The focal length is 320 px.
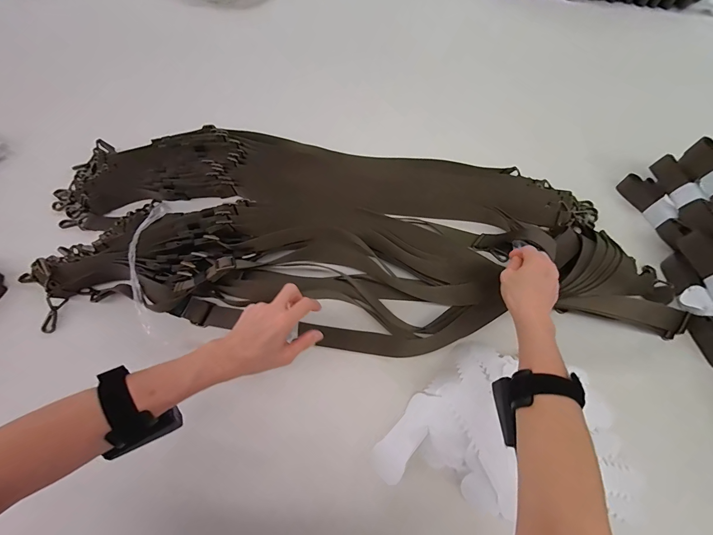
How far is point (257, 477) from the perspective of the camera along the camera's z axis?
0.46 meters

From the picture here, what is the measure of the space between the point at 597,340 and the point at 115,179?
0.96 m

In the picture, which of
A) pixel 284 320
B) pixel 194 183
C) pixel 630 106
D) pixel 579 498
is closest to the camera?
pixel 579 498

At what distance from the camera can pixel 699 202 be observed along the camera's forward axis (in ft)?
1.92

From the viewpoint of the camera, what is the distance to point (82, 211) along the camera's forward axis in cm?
66.0

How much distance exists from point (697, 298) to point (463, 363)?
0.40 meters

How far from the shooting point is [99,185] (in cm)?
66.4

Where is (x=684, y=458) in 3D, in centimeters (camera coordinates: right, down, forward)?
(46.1, 26.9, 45.1)

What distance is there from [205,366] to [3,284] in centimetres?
53.0

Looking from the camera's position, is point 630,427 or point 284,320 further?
point 630,427

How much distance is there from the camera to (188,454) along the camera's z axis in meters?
0.44

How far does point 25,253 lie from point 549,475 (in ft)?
2.93

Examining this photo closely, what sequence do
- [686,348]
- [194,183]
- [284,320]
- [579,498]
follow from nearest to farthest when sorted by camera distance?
[579,498] < [284,320] < [686,348] < [194,183]

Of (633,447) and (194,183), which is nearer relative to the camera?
(633,447)

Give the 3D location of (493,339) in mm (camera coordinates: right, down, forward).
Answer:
(214, 112, 502)

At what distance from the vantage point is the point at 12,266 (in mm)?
613

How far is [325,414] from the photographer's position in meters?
0.49

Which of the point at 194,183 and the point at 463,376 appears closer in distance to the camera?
the point at 463,376

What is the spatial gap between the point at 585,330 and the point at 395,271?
0.33 metres

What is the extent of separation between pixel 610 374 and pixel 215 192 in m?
0.76

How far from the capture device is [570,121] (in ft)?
3.07

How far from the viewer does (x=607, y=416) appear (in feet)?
1.51

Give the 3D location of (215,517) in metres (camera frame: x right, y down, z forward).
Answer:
(-0.190, 0.335, 0.430)
